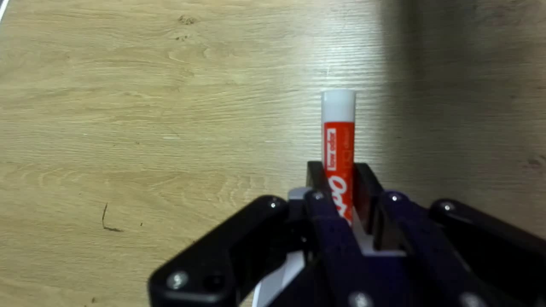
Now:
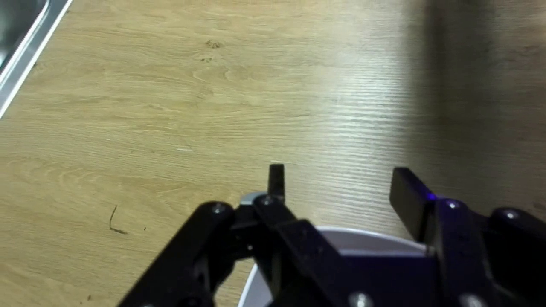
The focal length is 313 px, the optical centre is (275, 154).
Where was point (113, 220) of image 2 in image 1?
[106, 219]
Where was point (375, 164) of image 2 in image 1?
[371, 135]
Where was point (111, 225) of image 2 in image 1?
[104, 224]
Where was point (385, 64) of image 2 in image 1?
[373, 29]
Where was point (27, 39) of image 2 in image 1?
out of view
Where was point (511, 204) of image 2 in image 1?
[507, 163]
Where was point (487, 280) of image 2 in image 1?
on the gripper
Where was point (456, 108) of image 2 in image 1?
[448, 71]
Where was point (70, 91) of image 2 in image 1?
[34, 85]
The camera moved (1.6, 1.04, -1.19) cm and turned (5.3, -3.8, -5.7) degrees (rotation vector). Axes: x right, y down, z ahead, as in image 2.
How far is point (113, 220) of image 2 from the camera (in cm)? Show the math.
Match in image 1: (106, 219)
Lens distortion: small
Without the rotation = (106, 219) rotated by (-5.3, 3.8, 5.7) degrees = (122, 231)
Shift in y = 231 - 220 = 11 px
Pixels from centre = 231 - 154 = 77 px
Depth = (focal length * move down - pixels from centre * move ahead) / shift = (313 * 1.04 - 77 * (-1.19)) / 11 = (325.52 - (-91.63)) / 11 = 417.15 / 11 = 37.9 cm
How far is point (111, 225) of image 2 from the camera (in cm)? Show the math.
Match in image 1: (104, 224)
Lens distortion: small
Without the rotation = (104, 224) rotated by (-5.3, 3.8, 5.7) degrees = (119, 236)
Shift in y = 236 - 225 = 11 px
Pixels from centre = 236 - 154 = 82 px
Depth = (focal length * move down - pixels from centre * move ahead) / shift = (313 * 1.04 - 82 * (-1.19)) / 11 = (325.52 - (-97.58)) / 11 = 423.1 / 11 = 38.5 cm
